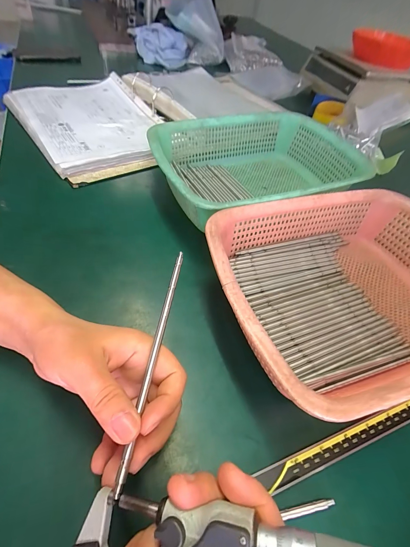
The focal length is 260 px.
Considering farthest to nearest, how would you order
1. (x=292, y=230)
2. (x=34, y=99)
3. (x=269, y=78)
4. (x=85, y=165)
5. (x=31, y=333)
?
(x=269, y=78) > (x=34, y=99) > (x=85, y=165) > (x=292, y=230) > (x=31, y=333)

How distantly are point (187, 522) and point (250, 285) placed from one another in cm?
21.2

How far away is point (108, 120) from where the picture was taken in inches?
19.69

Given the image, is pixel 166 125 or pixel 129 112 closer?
pixel 166 125

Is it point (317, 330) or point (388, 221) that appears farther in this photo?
point (388, 221)

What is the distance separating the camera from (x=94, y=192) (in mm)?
396

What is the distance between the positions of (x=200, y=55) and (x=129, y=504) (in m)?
1.10

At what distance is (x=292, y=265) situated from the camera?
0.33 metres

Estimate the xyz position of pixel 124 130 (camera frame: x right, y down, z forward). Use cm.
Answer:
(-15.0, -26.7, 48.9)

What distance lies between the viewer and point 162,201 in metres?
0.41

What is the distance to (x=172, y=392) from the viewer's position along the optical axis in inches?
6.67

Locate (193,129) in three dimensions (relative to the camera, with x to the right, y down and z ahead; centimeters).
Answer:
(-1.9, -23.3, 42.4)

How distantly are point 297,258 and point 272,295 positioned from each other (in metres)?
0.07

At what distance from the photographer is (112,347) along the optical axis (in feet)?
0.58

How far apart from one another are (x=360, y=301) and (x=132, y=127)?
1.592 feet

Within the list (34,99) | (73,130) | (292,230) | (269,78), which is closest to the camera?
(292,230)

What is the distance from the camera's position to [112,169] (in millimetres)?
424

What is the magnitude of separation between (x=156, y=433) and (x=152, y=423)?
15 mm

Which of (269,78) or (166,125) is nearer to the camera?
(166,125)

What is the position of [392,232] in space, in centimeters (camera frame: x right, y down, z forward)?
(25.7, -5.7, 35.8)

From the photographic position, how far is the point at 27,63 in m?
0.66

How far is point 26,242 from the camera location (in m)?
0.33

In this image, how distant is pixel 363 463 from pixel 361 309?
0.491ft
